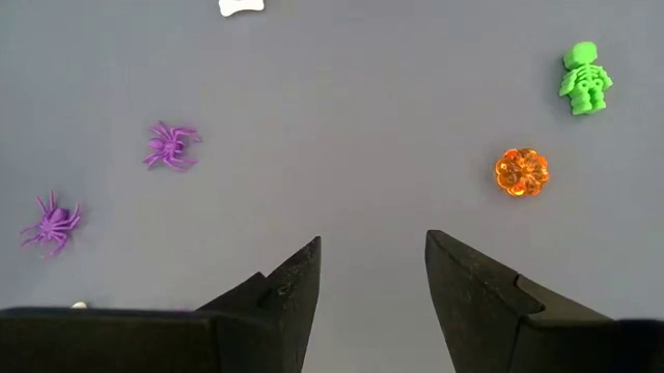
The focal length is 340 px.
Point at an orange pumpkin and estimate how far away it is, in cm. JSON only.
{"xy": [521, 170], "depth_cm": 15.9}
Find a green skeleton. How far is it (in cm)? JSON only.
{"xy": [586, 79], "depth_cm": 16.1}
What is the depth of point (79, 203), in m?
0.181
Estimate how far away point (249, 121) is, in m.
0.181
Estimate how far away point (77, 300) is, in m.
0.173
